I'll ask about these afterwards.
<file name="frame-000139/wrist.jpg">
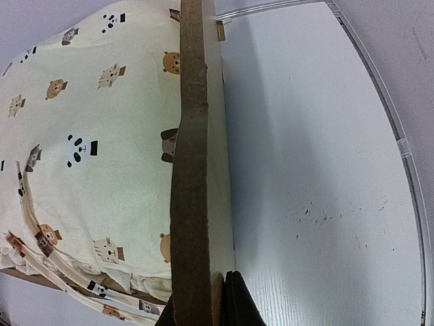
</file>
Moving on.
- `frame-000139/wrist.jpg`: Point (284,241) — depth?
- approx. 27.5 cm
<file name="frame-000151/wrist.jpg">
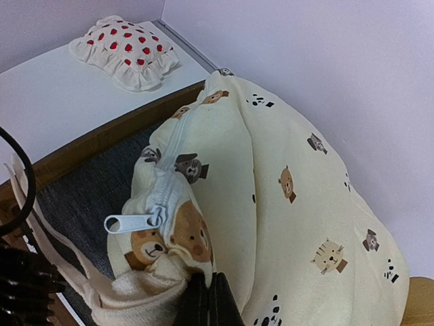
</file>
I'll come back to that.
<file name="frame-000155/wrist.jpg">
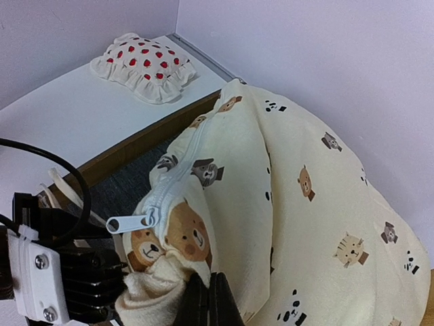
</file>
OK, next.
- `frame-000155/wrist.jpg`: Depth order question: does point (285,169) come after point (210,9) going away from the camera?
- no
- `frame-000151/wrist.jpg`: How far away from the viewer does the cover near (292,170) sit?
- approx. 23.0 cm
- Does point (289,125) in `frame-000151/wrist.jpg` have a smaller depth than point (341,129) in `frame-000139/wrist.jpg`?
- yes
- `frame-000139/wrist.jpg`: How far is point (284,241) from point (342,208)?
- approx. 8.8 cm
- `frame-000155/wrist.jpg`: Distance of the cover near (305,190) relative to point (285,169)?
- approx. 3.1 cm
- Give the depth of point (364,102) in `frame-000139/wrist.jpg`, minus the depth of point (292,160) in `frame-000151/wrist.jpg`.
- 5.8 cm
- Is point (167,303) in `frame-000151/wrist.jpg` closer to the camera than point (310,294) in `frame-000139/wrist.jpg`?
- yes
